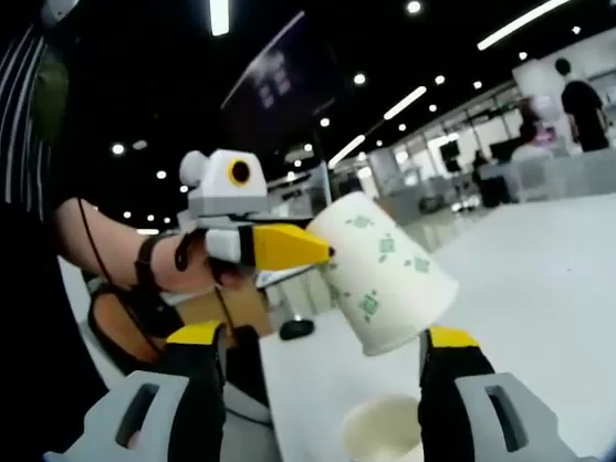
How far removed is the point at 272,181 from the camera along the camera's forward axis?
5.784m

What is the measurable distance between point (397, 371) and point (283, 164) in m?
5.723

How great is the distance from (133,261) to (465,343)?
33.6 centimetres

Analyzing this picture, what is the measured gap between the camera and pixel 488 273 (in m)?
0.436

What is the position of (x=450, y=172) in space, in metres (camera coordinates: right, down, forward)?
(2.889, -1.170, 4.027)

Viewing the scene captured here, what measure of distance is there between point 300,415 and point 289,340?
0.264m

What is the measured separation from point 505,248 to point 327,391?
1.980ft

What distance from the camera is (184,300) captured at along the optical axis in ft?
5.431

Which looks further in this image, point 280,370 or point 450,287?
point 280,370

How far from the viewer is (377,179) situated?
4976mm

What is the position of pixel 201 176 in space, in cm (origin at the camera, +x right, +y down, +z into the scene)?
(-10.7, -5.4, 21.4)

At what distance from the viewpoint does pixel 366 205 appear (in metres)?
0.131

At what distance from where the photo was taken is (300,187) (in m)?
5.705

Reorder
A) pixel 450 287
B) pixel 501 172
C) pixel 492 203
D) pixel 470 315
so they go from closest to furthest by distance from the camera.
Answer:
pixel 450 287 → pixel 470 315 → pixel 501 172 → pixel 492 203

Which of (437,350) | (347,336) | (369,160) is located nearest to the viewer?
(437,350)

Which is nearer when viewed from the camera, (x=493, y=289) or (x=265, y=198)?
(x=265, y=198)

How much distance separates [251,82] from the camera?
0.704 metres

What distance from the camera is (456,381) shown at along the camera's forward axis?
54mm

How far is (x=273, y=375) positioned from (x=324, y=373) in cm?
11.0

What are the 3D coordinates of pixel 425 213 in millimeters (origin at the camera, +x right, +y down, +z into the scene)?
(2532, -360, 4623)

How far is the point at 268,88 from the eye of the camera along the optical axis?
0.665 metres

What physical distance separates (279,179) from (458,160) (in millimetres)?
4171
